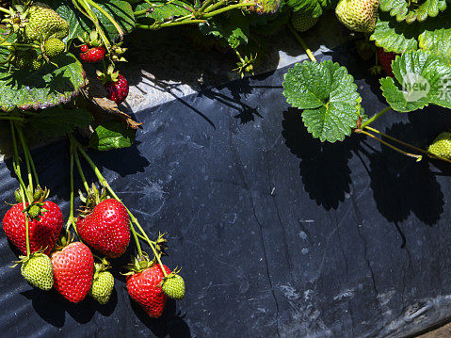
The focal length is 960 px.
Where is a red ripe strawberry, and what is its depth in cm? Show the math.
Location: (72, 271)
Endpoints: (72, 302), (73, 242)
Span in pixels = √((73 - 72)² + (302 - 242)²) = 60 px
Physical span ≈ 4.0 cm
Depth = focal length · physical span / span in pixels = 960 · 4.0 / 60 = 64.0 cm
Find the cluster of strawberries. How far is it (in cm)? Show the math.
Location: (79, 255)
Endpoints: (4, 217), (183, 295)
Span in pixels = √((183 - 4)² + (295 - 217)²) = 195 px
Physical span ≈ 12.9 cm
Depth = focal length · physical span / span in pixels = 960 · 12.9 / 195 = 63.5 cm
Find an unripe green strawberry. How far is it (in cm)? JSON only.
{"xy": [360, 9], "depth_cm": 71.2}
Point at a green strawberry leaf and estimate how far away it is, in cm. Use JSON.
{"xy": [27, 81], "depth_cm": 61.4}
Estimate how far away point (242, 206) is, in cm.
71.3
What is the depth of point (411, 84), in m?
0.709
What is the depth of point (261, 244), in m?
0.718
